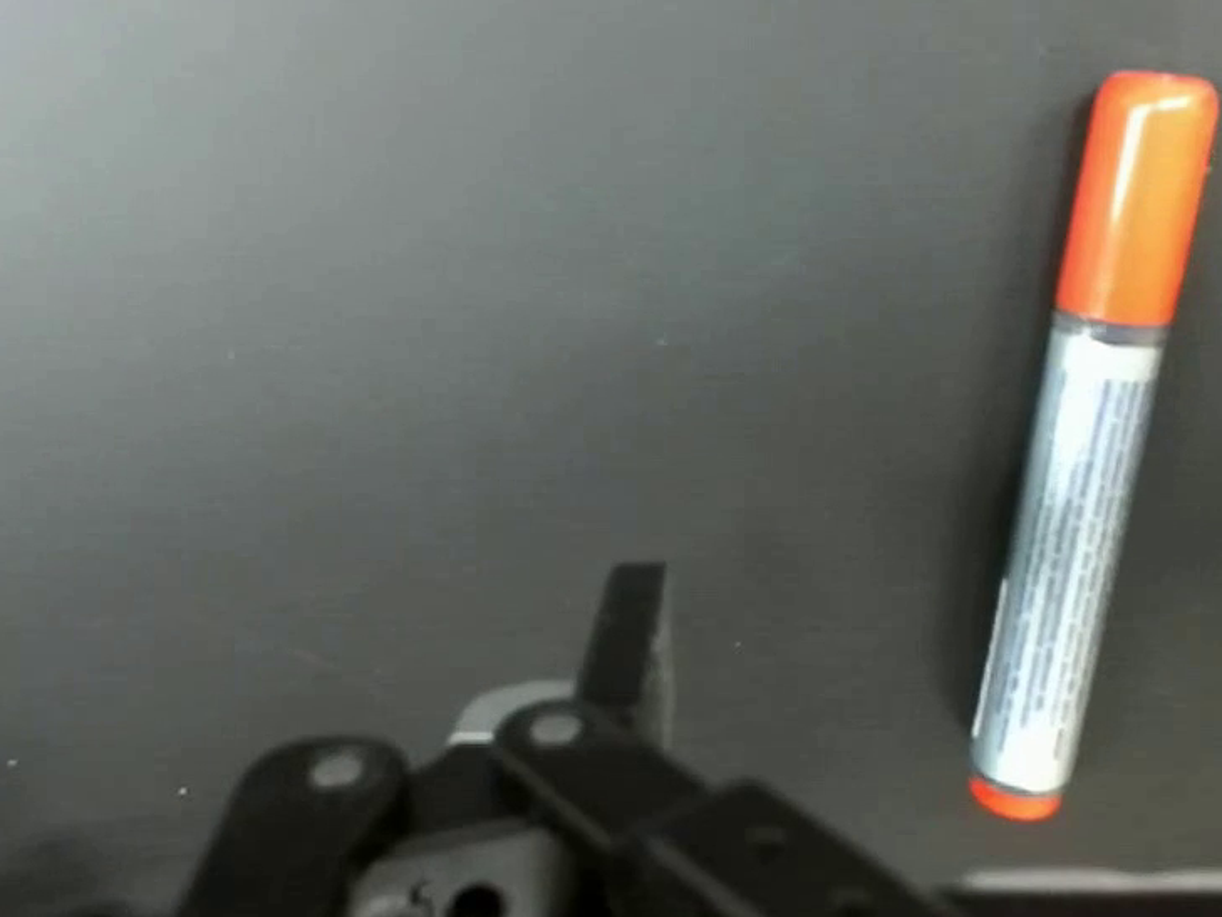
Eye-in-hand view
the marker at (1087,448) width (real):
1.8 cm
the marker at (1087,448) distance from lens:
19.6 cm
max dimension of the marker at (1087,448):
13.0 cm
